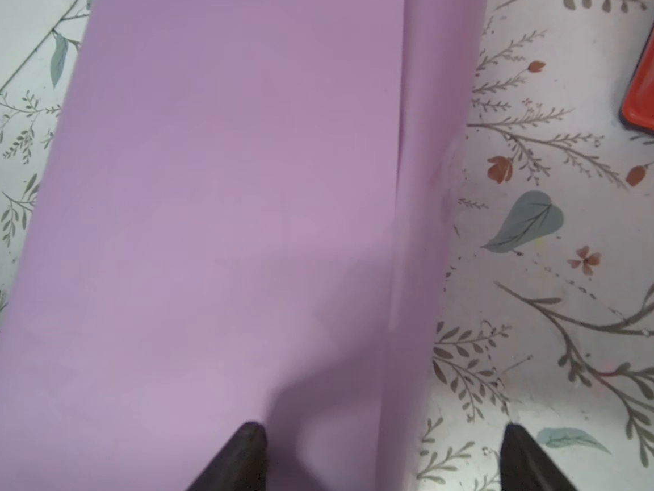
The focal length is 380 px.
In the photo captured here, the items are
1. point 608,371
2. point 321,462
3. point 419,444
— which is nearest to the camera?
point 321,462

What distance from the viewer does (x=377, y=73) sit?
101 mm

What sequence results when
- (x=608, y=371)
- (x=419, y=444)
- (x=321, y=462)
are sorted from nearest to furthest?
(x=321, y=462) → (x=608, y=371) → (x=419, y=444)

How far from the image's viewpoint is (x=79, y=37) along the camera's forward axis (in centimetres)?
29.5

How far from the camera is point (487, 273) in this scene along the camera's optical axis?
0.156m

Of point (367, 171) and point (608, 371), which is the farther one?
point (608, 371)

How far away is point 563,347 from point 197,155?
0.147 meters

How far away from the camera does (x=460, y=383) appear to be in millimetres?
156

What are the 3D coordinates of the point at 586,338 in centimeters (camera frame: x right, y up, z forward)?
(10.2, -3.4, 13.7)

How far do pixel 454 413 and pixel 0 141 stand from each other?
0.352 m

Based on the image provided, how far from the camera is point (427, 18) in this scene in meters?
0.100

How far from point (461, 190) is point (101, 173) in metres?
0.136

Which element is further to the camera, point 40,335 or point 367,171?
point 40,335

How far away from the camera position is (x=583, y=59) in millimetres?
150

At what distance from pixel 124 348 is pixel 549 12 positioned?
0.208 metres

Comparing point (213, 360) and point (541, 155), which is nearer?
point (213, 360)

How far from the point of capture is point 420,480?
0.157m

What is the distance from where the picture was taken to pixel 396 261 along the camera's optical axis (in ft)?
0.322

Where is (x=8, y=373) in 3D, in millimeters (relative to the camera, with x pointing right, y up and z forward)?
(-97, -37, 137)

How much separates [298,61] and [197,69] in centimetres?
3.3

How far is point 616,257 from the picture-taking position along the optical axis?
0.446ft

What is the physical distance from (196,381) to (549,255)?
0.444 ft

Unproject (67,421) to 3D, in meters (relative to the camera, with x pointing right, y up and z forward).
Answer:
(-0.075, -0.048, 0.128)
